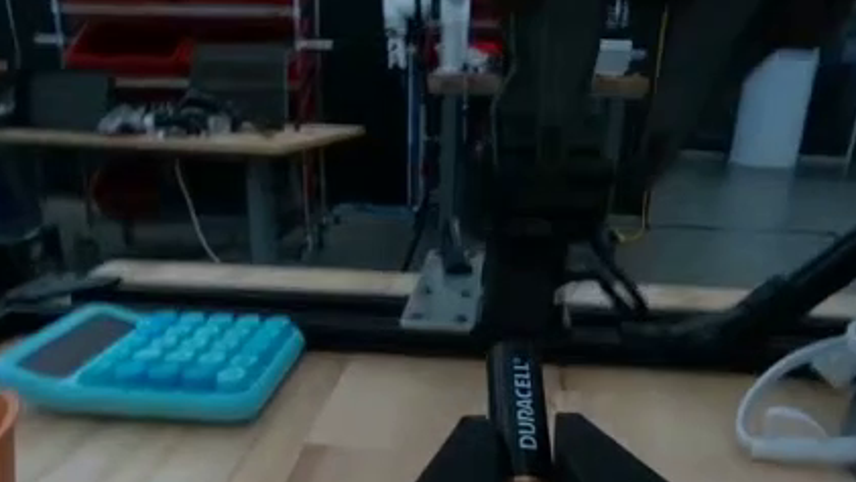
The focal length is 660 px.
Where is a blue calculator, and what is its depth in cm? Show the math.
Pixel: (186, 367)
Endpoints: (3, 354), (290, 371)
Size in the image = √((290 - 3)² + (371 - 354)²) = 288 px
Real size ≈ 16.2 cm
Distance = focal length × real size / size in the image = 660 × 16.2 / 288 = 37.1 cm
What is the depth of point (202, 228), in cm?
280.5
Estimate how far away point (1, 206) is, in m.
2.595
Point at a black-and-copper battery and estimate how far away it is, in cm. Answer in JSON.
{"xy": [515, 393], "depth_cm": 10.7}
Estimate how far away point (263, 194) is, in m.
2.600
